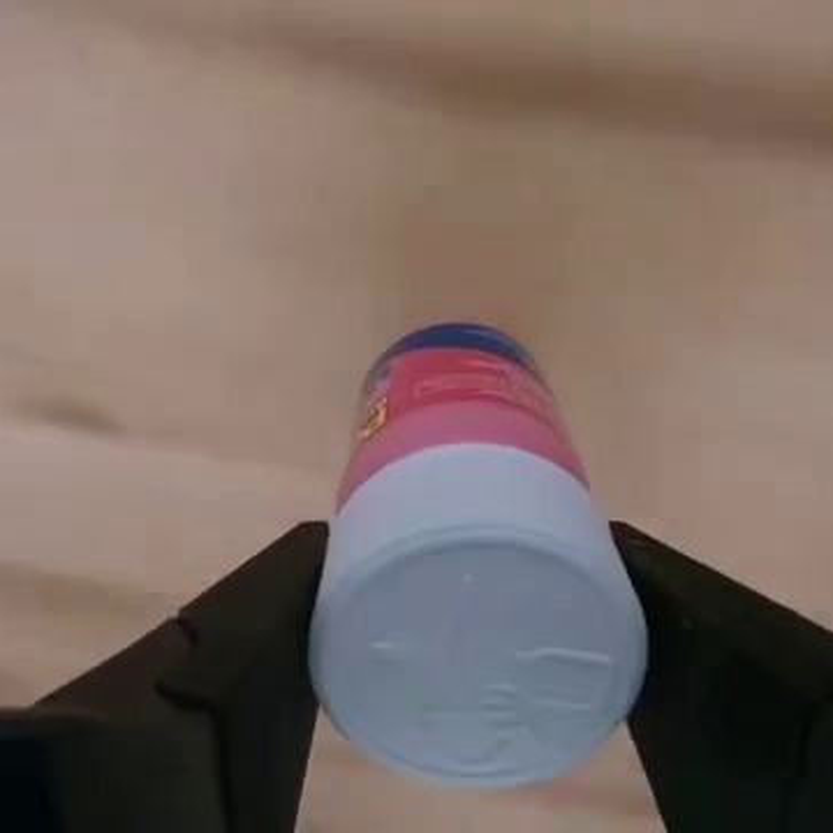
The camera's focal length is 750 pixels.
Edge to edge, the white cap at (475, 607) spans 0.03 m.
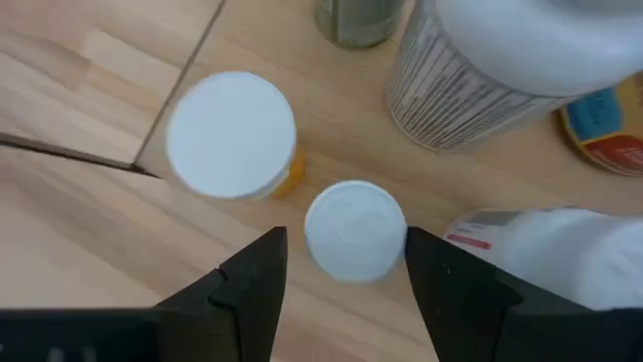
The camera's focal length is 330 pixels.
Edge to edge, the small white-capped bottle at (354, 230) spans 0.03 m.
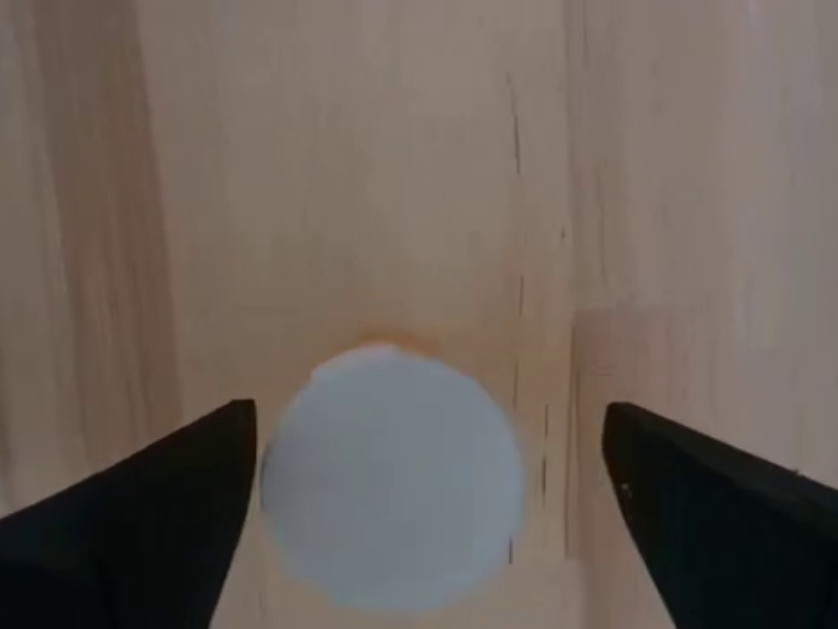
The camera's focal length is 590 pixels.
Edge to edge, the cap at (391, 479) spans 0.04 m.
